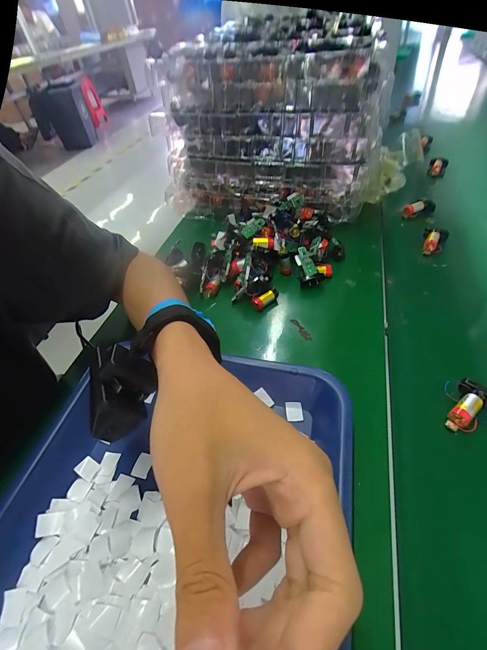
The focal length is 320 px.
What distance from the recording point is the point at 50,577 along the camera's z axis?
8.83 inches

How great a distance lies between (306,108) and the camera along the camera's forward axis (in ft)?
1.32

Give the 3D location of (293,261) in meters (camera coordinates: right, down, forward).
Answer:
(0.068, -0.087, 0.430)

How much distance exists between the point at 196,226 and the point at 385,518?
53.4cm

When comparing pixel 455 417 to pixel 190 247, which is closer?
pixel 455 417

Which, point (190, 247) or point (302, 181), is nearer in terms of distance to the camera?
point (302, 181)

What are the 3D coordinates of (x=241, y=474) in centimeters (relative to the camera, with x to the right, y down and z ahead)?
(-0.1, 6.2, 13.0)

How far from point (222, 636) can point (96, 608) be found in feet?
0.57

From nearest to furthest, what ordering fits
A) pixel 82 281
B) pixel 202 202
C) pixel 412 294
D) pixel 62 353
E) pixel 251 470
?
1. pixel 251 470
2. pixel 82 281
3. pixel 62 353
4. pixel 412 294
5. pixel 202 202

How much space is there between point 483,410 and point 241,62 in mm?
506

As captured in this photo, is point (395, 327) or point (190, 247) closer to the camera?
point (395, 327)

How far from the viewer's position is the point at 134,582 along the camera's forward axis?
0.21 meters

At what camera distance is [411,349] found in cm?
37.9

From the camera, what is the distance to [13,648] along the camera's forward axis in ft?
0.66

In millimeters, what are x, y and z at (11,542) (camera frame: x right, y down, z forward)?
(-170, 159, 231)

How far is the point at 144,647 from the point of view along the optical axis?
19.2 centimetres

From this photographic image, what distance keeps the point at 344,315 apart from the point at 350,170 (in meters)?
0.20

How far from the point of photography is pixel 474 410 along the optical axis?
0.933ft

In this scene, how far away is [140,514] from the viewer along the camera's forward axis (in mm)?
248

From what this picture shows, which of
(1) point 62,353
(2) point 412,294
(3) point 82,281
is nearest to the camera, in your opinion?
(3) point 82,281

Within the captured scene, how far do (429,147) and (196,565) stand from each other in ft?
3.00

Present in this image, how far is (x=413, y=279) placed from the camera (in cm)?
43.2

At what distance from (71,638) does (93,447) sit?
12.7cm
